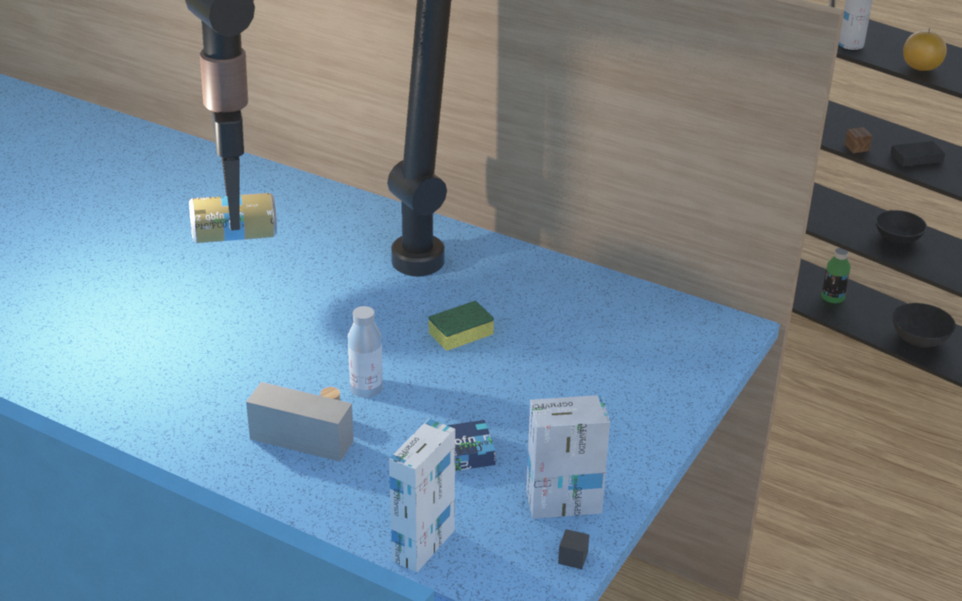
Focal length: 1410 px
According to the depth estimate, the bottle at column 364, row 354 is 201 cm from the camera.
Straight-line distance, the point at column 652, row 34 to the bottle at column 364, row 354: 63 cm.
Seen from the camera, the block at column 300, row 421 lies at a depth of 193 cm.
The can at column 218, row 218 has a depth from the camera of 204 cm.
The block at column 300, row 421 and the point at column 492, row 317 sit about 39 cm from each other.
